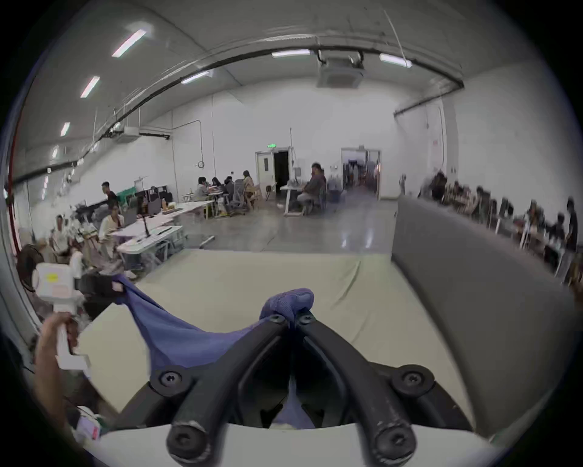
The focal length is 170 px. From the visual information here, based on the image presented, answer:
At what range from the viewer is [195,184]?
23.930ft

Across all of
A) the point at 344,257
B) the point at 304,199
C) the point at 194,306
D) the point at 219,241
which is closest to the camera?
the point at 194,306

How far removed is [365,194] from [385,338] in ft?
23.132

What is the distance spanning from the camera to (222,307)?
0.847 metres

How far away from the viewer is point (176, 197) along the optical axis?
7.601 metres

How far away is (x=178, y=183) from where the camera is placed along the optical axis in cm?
733.0

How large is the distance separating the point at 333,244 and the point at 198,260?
86.22 inches

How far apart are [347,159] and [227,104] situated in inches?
226.76

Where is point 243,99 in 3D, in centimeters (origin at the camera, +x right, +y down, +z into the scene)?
(-206.2, -570.1, 574.2)

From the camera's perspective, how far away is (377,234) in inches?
128.54

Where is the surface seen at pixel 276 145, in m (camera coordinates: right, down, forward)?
(-0.617, -3.570, 6.375)

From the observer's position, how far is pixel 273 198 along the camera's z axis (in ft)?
23.379

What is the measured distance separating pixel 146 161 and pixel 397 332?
37.883ft

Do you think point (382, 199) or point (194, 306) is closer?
point (194, 306)

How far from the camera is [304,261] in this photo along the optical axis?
1322 millimetres

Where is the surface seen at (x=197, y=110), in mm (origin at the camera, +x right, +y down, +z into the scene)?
(-4438, -5805, 6015)

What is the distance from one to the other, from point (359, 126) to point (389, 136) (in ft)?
4.333

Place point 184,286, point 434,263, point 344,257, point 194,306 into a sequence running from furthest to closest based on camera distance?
point 344,257 → point 184,286 → point 194,306 → point 434,263

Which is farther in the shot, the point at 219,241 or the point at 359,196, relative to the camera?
the point at 359,196

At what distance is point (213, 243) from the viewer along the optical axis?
308.3cm

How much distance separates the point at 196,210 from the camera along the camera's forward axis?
2502mm

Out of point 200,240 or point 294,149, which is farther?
point 294,149

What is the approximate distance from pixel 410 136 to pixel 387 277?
24.883ft
